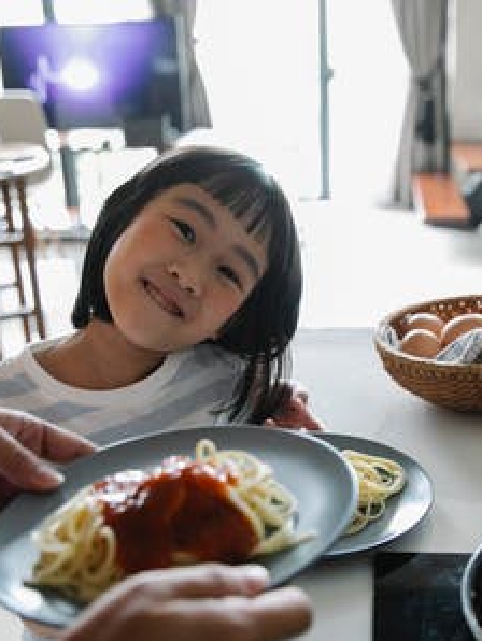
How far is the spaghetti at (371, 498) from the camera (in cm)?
93.6
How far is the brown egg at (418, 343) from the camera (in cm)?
119.4
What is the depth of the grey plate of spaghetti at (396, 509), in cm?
90.7
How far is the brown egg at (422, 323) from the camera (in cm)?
126.6
